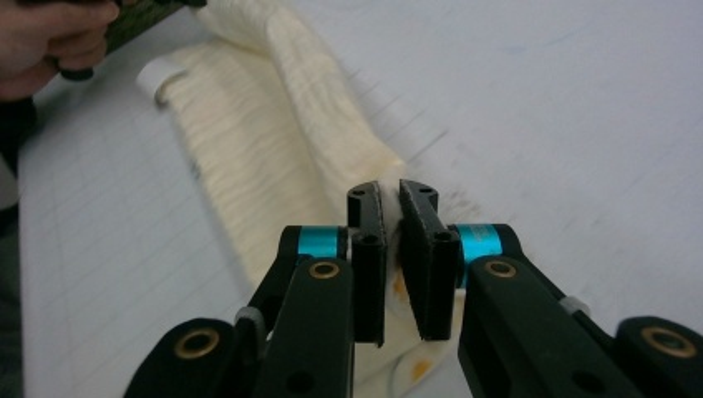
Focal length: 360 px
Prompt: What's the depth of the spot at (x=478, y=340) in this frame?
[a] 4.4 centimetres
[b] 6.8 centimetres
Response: [b]

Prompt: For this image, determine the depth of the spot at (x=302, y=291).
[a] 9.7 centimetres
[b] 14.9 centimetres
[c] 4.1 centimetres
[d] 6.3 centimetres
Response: [d]

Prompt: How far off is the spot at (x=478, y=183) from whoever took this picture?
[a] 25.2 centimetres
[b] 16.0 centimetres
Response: [b]

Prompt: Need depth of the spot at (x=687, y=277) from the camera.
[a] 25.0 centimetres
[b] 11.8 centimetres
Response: [b]

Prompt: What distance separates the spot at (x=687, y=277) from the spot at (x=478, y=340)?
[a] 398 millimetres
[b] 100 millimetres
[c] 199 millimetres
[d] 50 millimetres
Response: [b]

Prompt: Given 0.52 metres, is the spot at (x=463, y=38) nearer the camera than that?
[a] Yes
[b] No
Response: [a]

